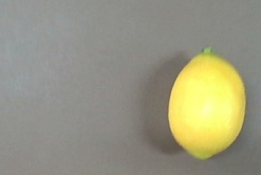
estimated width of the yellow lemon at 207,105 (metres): 0.07
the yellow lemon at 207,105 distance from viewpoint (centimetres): 34
